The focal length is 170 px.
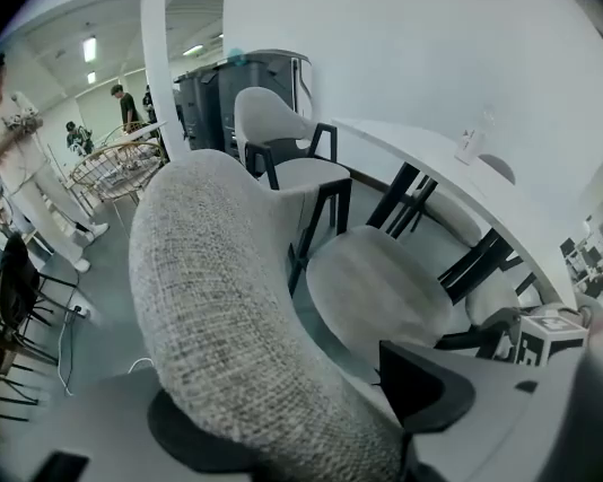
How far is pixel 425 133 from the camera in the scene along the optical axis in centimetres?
52.4

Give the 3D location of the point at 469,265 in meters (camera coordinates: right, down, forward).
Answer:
(0.828, 0.104, 0.612)

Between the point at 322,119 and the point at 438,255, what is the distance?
1630 mm

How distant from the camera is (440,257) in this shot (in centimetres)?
110.1

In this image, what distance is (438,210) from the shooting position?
0.691 m

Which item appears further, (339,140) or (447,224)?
(339,140)

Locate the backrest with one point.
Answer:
(235, 339)

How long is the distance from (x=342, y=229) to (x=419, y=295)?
32.1 centimetres

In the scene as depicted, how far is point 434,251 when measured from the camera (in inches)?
44.87

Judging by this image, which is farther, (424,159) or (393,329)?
(393,329)

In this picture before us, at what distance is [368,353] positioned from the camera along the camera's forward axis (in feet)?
1.098

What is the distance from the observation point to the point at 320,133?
873 mm

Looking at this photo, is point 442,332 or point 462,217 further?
point 462,217

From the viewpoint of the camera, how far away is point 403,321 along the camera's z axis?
1.219ft

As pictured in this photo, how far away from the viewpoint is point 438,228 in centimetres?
130.6

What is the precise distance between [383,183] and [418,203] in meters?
0.894

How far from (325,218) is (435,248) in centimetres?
94.3

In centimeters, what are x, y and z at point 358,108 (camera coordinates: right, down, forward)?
(46.5, -116.2, 124.8)
